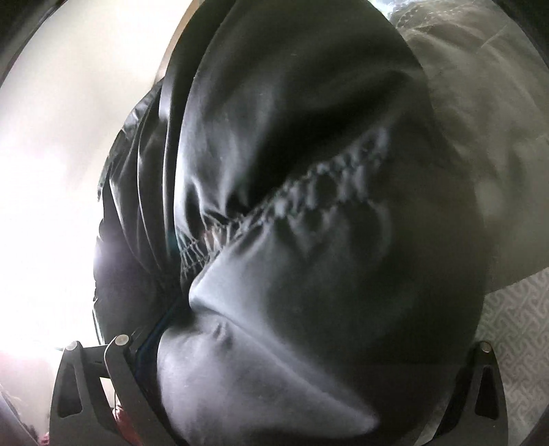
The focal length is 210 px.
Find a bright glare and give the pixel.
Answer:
(44, 206)

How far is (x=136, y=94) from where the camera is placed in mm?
1207

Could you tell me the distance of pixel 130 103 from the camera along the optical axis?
4.088 feet

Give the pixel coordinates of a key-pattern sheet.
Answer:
(514, 343)

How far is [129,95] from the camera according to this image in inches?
46.40

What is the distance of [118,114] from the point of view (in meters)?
1.267

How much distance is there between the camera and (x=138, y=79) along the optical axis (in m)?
1.089
